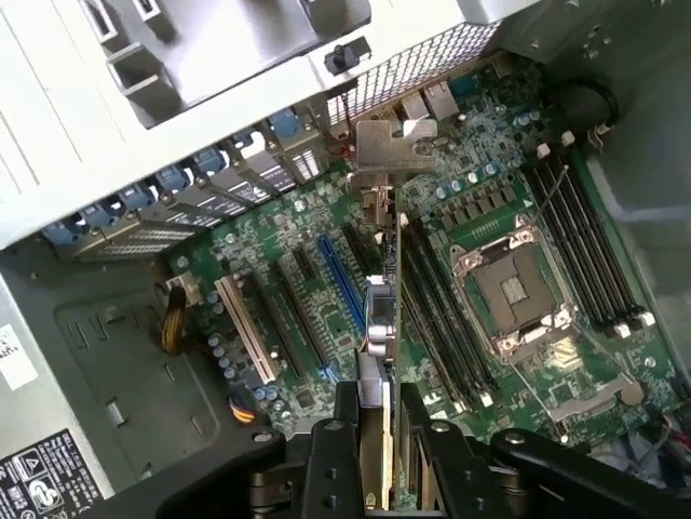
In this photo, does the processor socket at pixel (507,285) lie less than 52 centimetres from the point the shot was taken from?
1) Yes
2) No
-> 1) Yes
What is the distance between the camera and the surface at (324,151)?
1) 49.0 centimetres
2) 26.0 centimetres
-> 2) 26.0 centimetres
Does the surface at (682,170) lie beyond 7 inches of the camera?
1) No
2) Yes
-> 2) Yes
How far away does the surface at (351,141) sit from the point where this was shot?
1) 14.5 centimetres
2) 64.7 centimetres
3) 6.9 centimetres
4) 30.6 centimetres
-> 4) 30.6 centimetres
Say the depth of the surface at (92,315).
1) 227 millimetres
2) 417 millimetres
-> 1) 227 millimetres
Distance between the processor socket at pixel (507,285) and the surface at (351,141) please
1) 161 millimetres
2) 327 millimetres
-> 1) 161 millimetres
